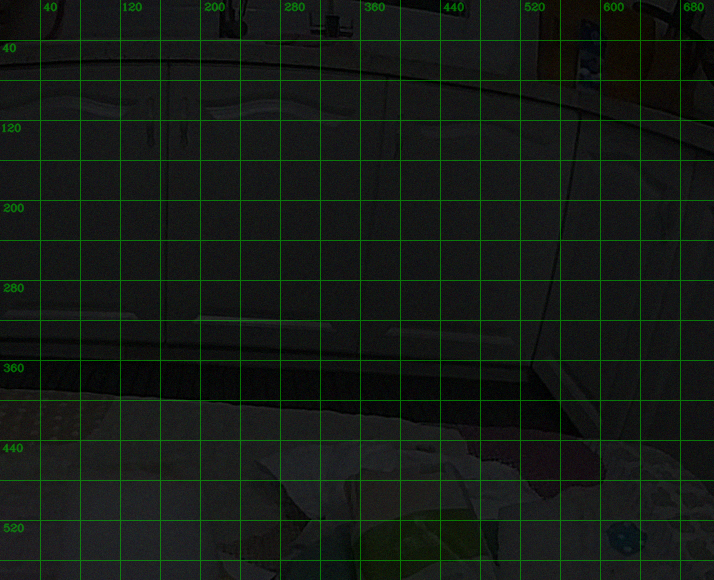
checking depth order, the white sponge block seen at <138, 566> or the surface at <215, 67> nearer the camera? the white sponge block seen at <138, 566>
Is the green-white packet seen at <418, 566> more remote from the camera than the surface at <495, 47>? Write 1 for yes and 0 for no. 0
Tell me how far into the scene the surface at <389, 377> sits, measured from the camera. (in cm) about 171 centimeters
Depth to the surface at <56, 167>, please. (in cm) about 138 centimeters
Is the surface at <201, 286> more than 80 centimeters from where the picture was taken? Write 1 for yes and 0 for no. 1
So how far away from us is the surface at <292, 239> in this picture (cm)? about 155 centimeters
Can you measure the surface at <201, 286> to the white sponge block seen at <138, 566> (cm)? about 137 centimeters
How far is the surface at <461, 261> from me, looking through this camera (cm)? about 164 centimeters
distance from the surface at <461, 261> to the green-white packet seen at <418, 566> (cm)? about 143 centimeters
